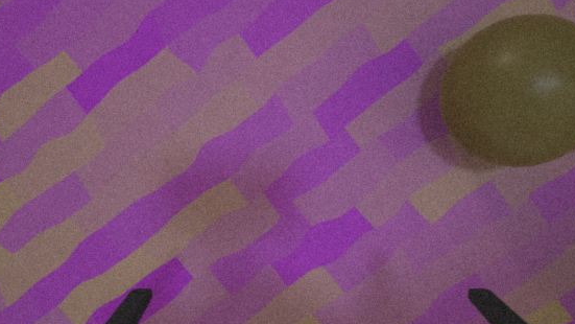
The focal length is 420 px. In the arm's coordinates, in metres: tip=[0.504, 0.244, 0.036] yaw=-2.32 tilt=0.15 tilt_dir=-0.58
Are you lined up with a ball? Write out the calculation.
Ball: at (525, 89)
Going straight down, the gripper lands at: (299, 226)
Gap right in the image ~ 0.082 m
Gap up in the image ~ 0.065 m
Image right, in the arm's axes = (cos(yaw), sin(yaw)) = (cos(-2.32), sin(-2.32)) = (-0.681, -0.732)
Image up, in the arm's axes = (-sin(yaw), cos(yaw)) = (0.732, -0.681)
Move = gap right * image right + gap up * image up = 0.082 * (-0.681, -0.732) + 0.065 * (0.732, -0.681) = (-0.008, -0.104) m
Goal = tip + move = (0.504, 0.244) + (-0.008, -0.104) = (0.496, 0.140) m
Length of the move = sqrt((-0.008)**2 + (-0.104)**2) = 0.104 m
Lined up (within 0.02 m)? 0.104 >= 0.02, so no
